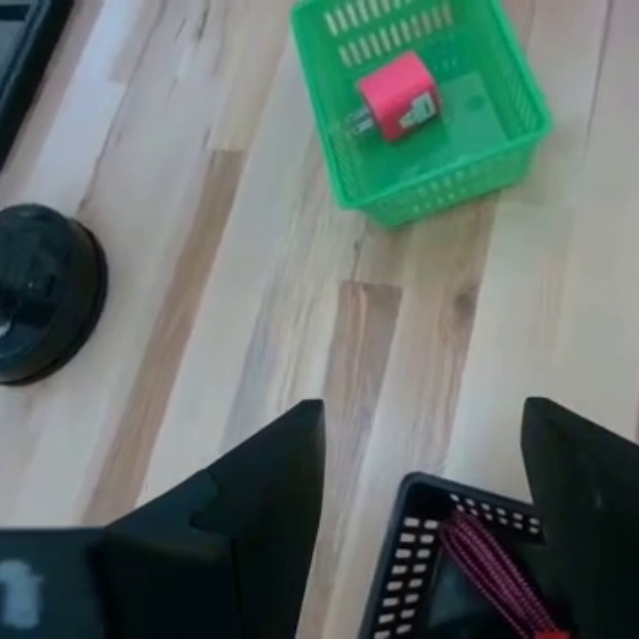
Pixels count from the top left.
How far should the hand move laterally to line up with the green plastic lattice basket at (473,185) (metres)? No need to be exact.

0.04 metres to the right

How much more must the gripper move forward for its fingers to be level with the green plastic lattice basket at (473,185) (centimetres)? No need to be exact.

about 23 centimetres

